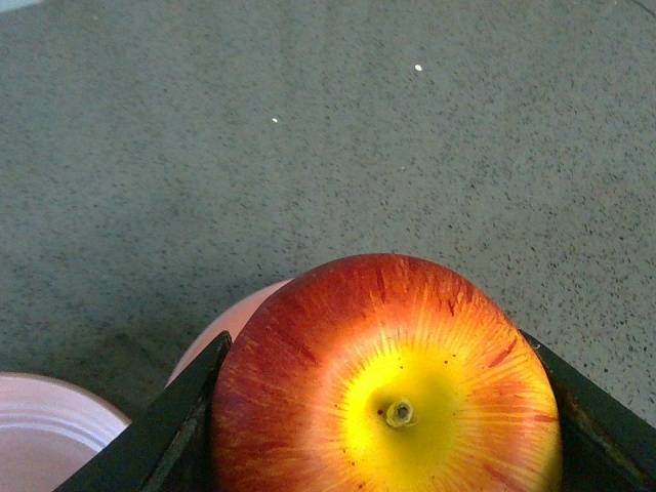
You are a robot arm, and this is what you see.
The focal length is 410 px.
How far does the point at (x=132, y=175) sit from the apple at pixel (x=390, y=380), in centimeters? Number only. 25.3
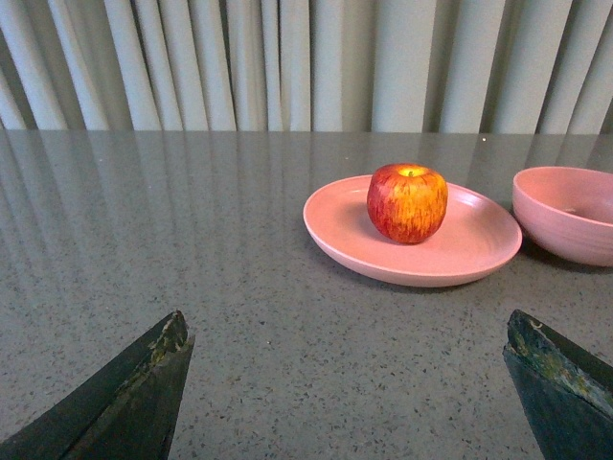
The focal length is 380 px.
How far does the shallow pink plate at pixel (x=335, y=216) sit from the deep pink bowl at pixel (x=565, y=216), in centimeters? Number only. 19.7
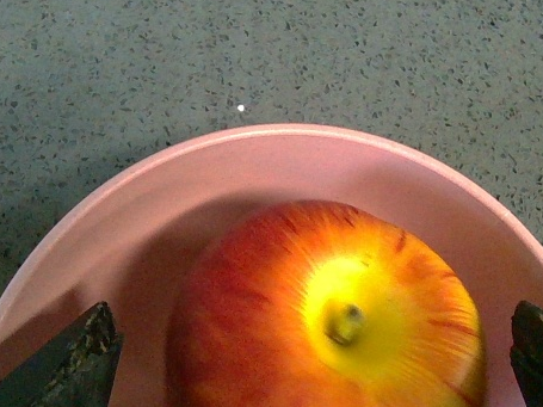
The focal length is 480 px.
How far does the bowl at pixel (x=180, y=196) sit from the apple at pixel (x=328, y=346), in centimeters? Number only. 5.3
